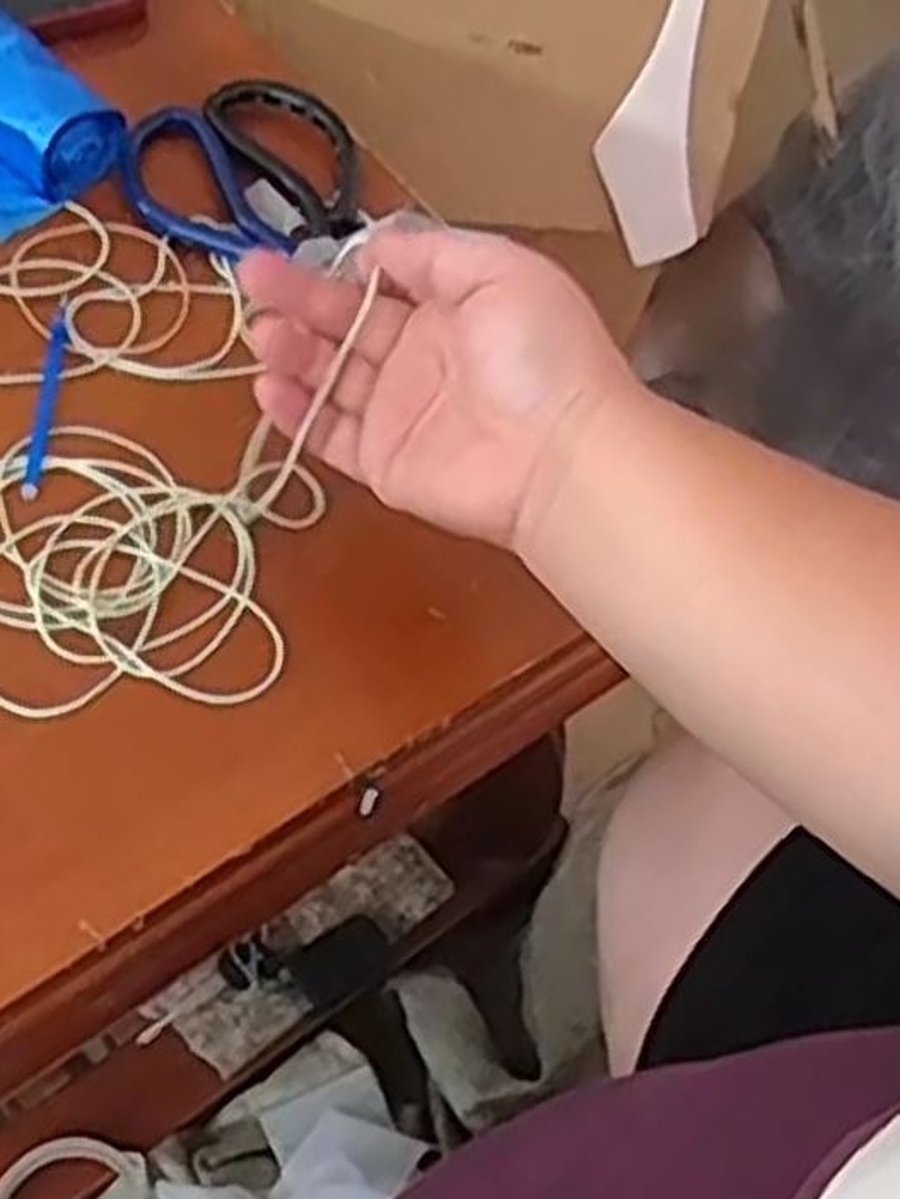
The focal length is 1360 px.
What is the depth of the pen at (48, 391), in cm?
54.9
